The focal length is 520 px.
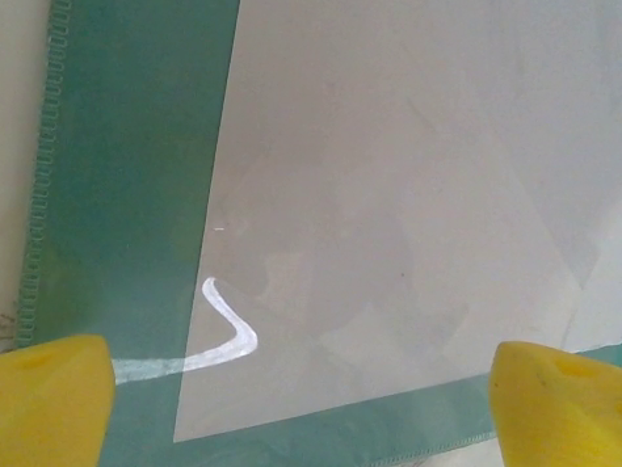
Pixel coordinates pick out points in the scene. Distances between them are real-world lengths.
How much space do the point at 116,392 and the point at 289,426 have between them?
0.174ft

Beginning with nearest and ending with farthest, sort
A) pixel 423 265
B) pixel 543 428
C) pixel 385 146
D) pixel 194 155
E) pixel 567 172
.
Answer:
pixel 543 428 → pixel 194 155 → pixel 385 146 → pixel 423 265 → pixel 567 172

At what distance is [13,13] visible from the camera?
0.079 metres

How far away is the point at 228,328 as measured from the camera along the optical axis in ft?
0.405

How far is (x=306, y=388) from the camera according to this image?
0.145 m

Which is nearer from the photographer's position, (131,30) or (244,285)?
(131,30)

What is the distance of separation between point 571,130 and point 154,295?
13.7 cm

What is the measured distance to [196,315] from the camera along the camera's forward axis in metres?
0.117

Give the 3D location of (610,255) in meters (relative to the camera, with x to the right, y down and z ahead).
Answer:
(0.119, 0.008, 0.207)

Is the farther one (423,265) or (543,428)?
(423,265)

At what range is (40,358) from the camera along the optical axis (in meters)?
0.081

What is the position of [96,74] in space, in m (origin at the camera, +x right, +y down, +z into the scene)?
(-0.038, -0.028, 0.088)

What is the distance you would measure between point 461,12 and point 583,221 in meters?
0.101

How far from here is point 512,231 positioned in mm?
167

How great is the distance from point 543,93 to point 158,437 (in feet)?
0.465

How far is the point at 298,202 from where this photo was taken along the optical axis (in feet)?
0.394

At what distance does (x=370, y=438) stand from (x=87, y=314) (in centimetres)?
10.4

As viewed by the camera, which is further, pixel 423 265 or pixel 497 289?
pixel 497 289

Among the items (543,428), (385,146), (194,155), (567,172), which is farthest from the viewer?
(567,172)

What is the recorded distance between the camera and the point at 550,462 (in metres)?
0.076

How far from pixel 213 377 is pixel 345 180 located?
0.058 meters

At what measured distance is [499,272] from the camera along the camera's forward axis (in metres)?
0.172

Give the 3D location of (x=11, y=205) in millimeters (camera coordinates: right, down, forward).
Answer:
(-53, -5, 89)
